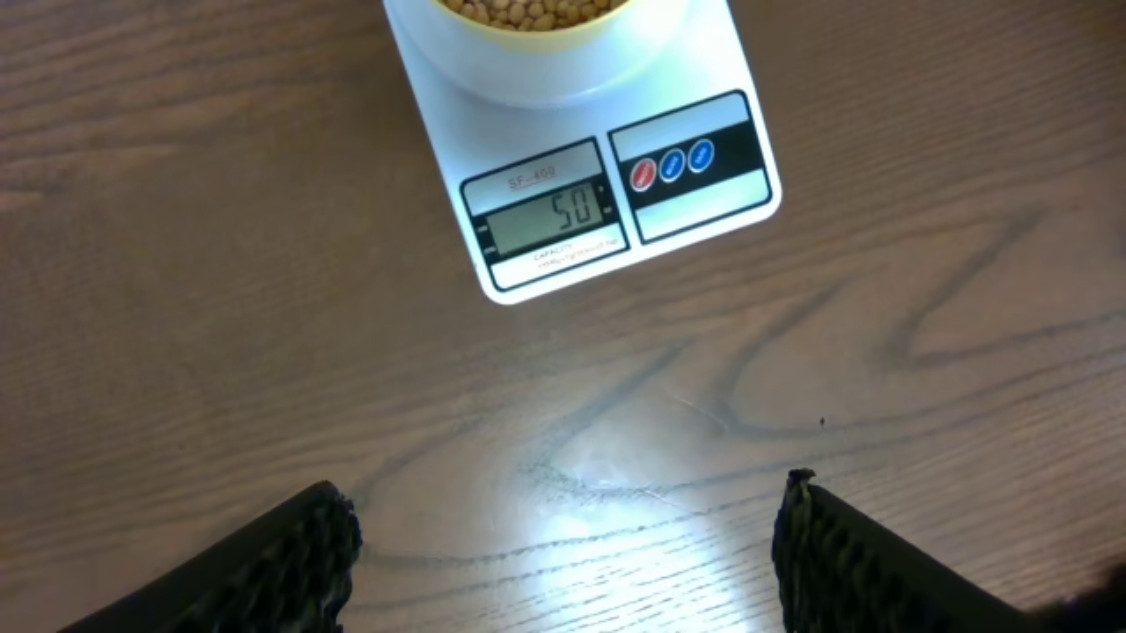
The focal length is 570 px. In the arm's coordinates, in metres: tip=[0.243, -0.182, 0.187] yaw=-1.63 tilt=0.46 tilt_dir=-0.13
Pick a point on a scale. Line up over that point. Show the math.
Scale: pixel (581, 196)
Spot straight below the gripper: (551, 384)
Offset right in the image ≈ 0.013 m
Offset up in the image ≈ 0.091 m
Image right, in the arm's axes = (cos(yaw), sin(yaw)) = (cos(-1.63), sin(-1.63)) = (-0.059, -0.998)
Image up, in the arm's axes = (-sin(yaw), cos(yaw)) = (0.998, -0.059)
Move = offset right × image right + offset up × image up = 0.013 × (-0.059, -0.998) + 0.091 × (0.998, -0.059) = (0.090, -0.018) m
Target = tip + move = (0.243, -0.182) + (0.090, -0.018) = (0.333, -0.200) m
Distance to move = √(0.090² + (-0.018)²) = 0.092 m
Lined up before the move (within 0.02 m)? 0.092 ≥ 0.02, so no
